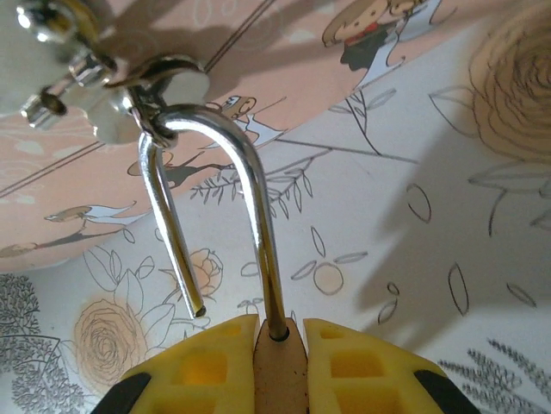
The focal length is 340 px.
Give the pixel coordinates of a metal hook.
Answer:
[260,234]

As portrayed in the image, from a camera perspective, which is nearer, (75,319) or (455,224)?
(455,224)

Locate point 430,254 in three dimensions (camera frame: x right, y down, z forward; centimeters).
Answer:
(4.1, 1.3, 9.0)

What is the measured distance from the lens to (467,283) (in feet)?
0.285

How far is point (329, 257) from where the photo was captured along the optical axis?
101 mm

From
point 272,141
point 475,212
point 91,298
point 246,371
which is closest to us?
point 246,371

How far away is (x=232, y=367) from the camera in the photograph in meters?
0.066

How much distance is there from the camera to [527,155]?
0.270 feet

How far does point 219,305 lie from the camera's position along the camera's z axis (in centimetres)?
11.6

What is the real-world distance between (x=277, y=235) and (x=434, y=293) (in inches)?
1.89

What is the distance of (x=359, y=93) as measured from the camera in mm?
98

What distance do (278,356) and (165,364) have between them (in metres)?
0.027

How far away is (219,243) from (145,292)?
39 millimetres

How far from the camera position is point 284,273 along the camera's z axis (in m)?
0.107

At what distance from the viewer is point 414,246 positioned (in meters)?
0.092

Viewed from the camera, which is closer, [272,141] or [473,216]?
[473,216]

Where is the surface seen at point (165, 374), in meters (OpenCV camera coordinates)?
(-0.021, 0.032, 0.064)

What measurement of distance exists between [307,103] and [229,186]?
39 mm
